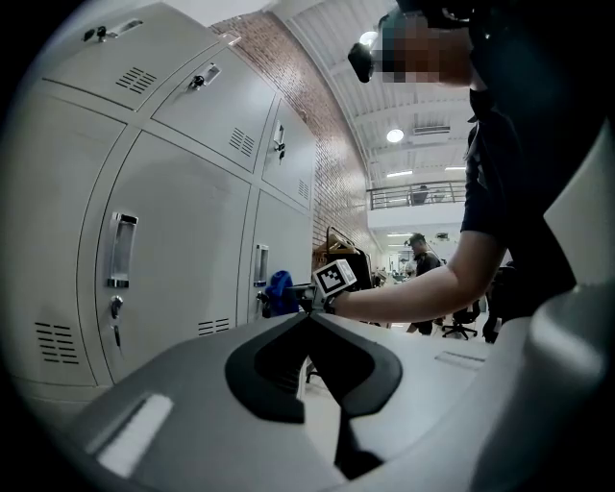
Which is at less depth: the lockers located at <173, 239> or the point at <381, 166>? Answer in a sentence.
It looks like the lockers located at <173, 239> is nearer.
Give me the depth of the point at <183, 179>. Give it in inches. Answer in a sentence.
It's roughly 8 inches from the lens.
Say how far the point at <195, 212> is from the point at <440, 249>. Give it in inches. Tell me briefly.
Around 229 inches, point to point.
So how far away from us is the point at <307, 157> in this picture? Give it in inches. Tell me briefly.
23 inches, roughly.
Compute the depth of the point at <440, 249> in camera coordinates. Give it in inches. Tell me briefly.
Estimated at 150 inches.
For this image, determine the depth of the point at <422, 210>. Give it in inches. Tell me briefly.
159 inches from the camera.
